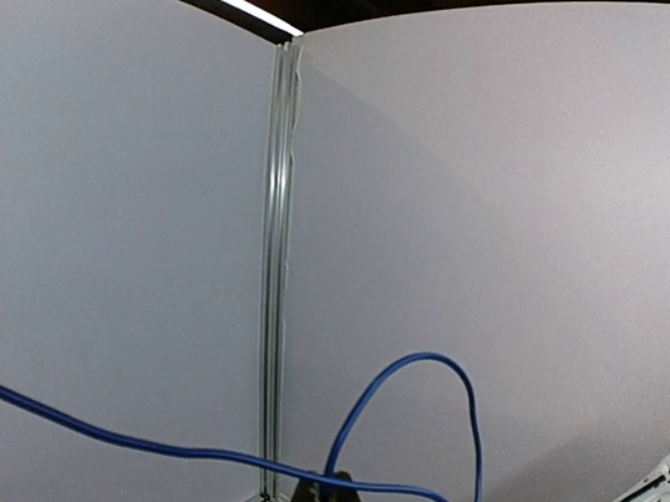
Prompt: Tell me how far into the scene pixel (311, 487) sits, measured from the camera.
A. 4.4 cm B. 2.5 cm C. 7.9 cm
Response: C

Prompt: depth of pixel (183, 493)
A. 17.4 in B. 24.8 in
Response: B

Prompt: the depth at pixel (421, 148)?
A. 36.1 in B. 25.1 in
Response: B

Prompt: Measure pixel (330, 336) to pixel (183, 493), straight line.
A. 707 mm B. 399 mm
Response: B

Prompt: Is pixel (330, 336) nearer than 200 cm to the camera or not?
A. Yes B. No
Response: A

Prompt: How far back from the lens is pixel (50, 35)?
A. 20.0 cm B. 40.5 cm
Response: B

